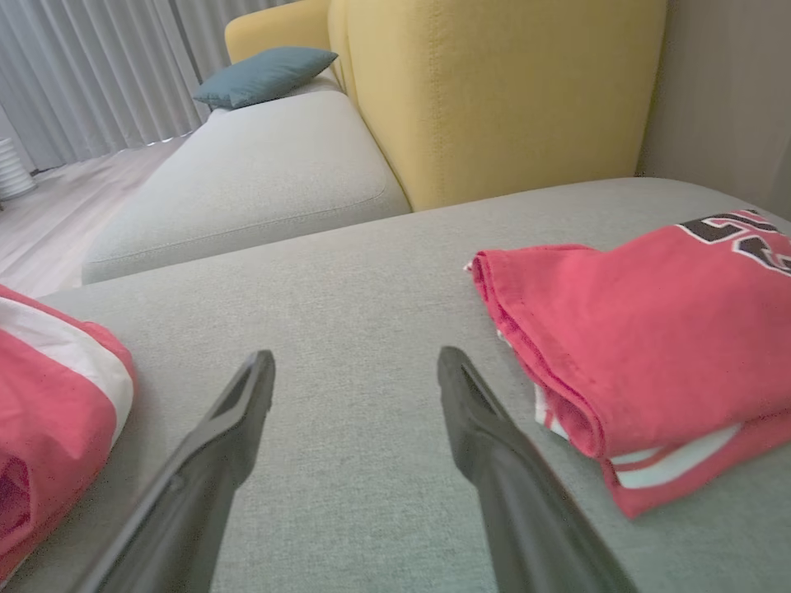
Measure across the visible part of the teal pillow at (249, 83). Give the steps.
True size ≈ 52.1 cm
Edge pixels: (205, 102), (325, 51)
Size in the image = sqrt((325 - 205)^2 + (102 - 51)^2) = 130 px
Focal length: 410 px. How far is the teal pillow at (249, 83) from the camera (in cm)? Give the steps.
Depth = focal length * true size / size in the image = 410 * 52.1 / 130 = 164.3 cm
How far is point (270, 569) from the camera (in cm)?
18.3
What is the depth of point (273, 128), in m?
1.01
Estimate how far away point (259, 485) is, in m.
0.21
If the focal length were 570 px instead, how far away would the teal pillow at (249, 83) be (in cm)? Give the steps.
Depth = focal length * true size / size in the image = 570 * 52.1 / 130 = 228.4 cm
